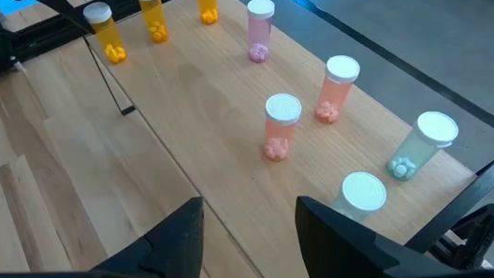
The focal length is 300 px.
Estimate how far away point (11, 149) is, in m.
0.471
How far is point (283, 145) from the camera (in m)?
0.252
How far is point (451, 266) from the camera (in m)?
0.348
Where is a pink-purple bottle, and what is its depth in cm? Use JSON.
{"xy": [260, 6], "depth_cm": 29.1}
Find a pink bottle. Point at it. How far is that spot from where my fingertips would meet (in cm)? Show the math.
Where the fingertips would meet: at (255, 208), depth ≈ 10.9 cm
Pink bottle: at (341, 65), depth ≈ 24.3 cm
Forward = object depth - fingertip depth = 24.3 - 10.9 = 13.4 cm
Right of the fingertips ≈ 8.3 cm
Down from the fingertips ≈ -9.2 cm
Distance = √(forward² + right² + down²) = √(13.4² + 8.3² + (-9.2)²) = 18.3 cm
